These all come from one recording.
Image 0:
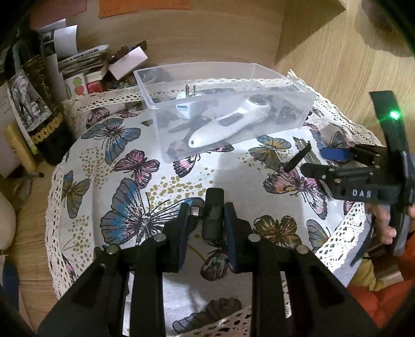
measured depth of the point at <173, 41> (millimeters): 281
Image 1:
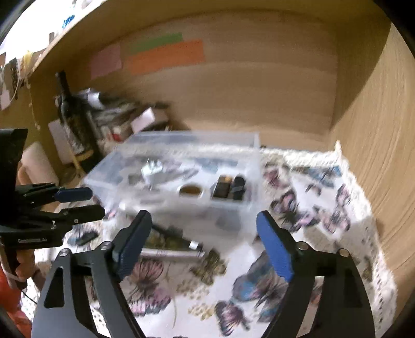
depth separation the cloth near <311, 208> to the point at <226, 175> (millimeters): 69
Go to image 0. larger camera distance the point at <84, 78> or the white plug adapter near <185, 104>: point at <84, 78>
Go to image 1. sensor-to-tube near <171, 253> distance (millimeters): 177
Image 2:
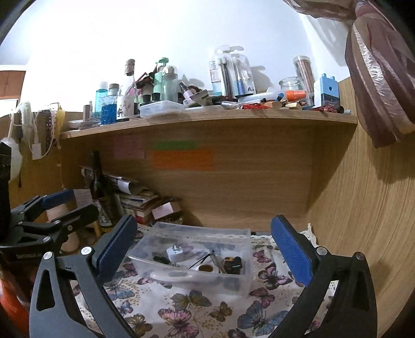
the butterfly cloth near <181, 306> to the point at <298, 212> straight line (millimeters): 445
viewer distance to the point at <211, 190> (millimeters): 509
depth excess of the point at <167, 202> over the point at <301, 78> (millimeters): 214
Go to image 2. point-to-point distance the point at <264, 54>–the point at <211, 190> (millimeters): 485
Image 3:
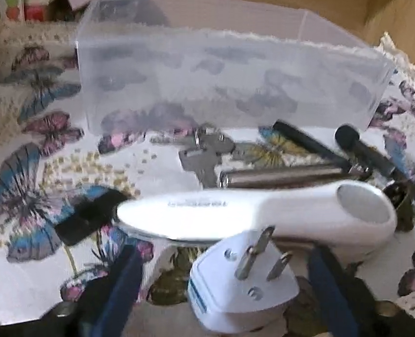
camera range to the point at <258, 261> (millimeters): 113
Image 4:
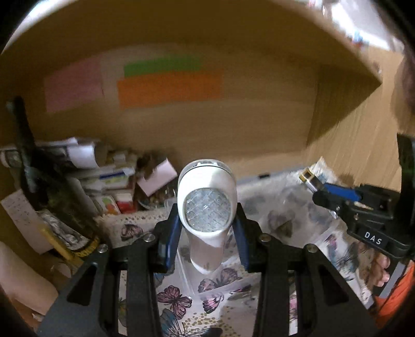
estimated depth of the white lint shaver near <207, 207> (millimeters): 100
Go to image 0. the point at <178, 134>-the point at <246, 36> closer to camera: point at <178, 134>
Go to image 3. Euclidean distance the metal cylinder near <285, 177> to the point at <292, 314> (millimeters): 89
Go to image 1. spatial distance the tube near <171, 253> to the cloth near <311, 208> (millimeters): 218
